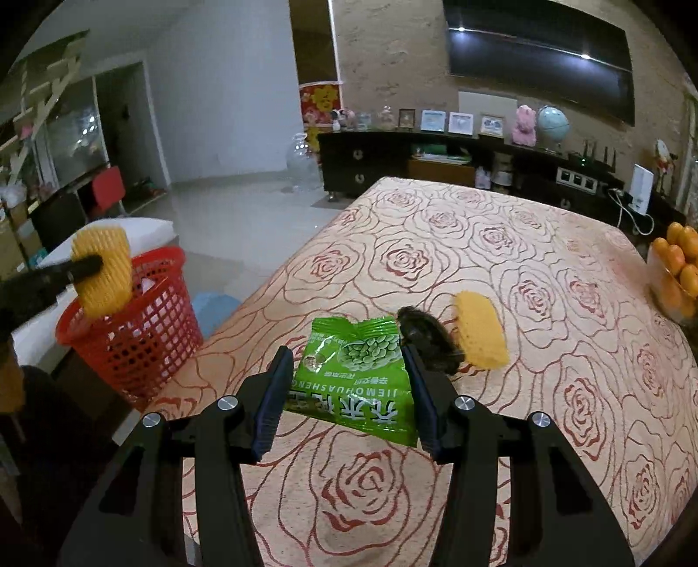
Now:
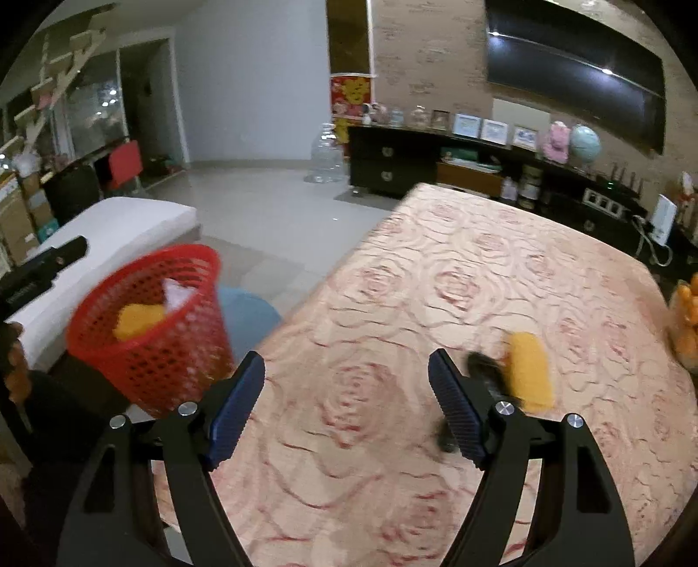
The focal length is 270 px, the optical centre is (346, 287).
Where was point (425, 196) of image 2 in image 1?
[385, 187]
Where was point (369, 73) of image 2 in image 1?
[336, 80]
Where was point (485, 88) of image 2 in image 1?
[449, 82]
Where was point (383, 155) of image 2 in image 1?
[354, 158]
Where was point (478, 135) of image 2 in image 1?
[445, 129]
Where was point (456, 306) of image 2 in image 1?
[404, 278]
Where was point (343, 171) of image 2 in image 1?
[319, 179]
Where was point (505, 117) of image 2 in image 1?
[471, 108]
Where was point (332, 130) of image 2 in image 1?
[304, 139]
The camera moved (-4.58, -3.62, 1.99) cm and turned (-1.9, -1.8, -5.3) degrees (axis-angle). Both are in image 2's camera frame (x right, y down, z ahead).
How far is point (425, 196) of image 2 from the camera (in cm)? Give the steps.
In image 1: (385, 187)
Lens distortion: too large to triangulate
Depth ≈ 54.1 cm
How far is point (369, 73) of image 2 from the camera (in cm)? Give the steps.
In image 1: (336, 80)
Lens distortion: too large to triangulate
Depth ≈ 138.6 cm
